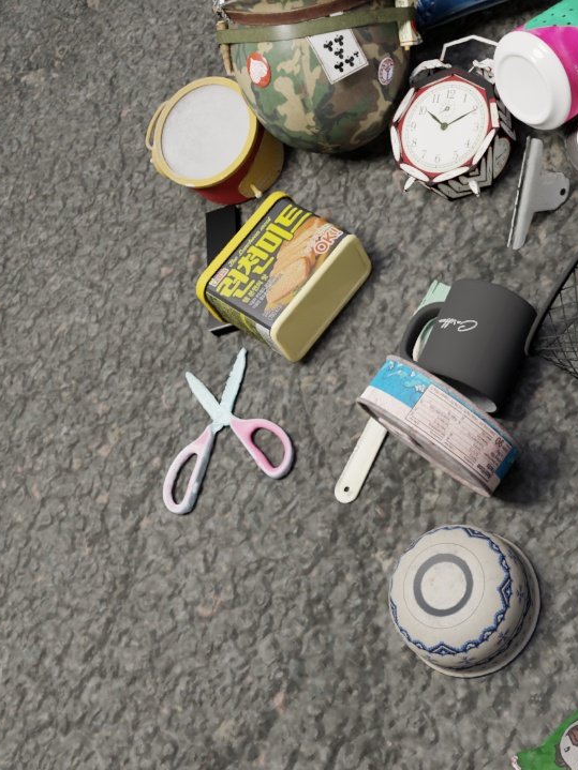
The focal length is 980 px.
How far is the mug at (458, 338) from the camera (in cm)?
82.5
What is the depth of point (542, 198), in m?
0.850
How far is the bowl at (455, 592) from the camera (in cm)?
74.4
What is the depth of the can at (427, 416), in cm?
76.7
